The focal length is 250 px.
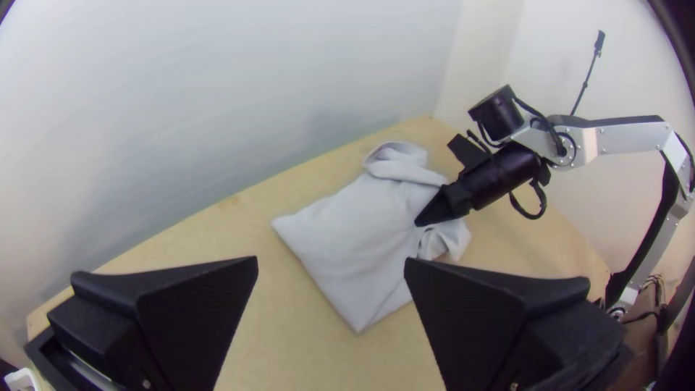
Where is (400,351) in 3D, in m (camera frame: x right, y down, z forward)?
(0.089, 0.191, 0.265)

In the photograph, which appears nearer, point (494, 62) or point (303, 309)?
point (303, 309)

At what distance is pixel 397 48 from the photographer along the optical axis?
60.4cm

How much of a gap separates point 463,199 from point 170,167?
0.511 meters

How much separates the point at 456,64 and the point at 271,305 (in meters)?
1.090

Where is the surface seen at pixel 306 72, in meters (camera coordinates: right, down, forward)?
(-0.051, -0.281, 0.494)

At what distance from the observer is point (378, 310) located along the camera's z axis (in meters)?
0.303

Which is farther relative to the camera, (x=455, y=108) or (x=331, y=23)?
(x=455, y=108)

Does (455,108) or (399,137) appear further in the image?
(455,108)

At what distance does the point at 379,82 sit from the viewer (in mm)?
656

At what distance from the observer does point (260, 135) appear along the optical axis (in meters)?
0.529

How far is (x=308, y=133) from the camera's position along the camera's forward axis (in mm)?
615

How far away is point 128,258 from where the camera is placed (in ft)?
1.027

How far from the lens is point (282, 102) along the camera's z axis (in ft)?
1.673

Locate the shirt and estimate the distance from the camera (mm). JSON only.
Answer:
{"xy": [355, 246], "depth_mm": 344}

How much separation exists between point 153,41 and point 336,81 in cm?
42.4

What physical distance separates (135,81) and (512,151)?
0.567 metres

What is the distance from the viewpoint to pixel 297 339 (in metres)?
0.272
